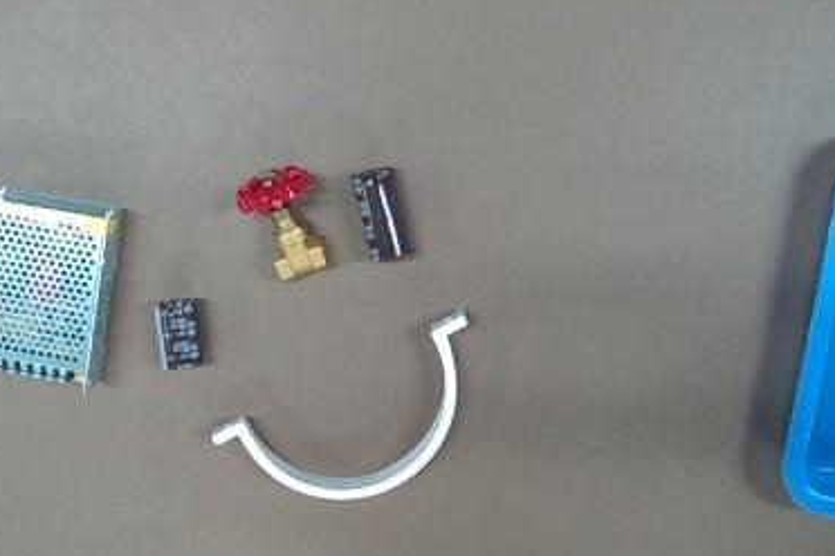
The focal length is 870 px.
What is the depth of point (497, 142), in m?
0.60
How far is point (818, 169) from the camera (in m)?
0.59
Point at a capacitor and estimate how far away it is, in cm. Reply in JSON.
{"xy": [382, 209], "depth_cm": 58.5}
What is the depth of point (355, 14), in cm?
59.0
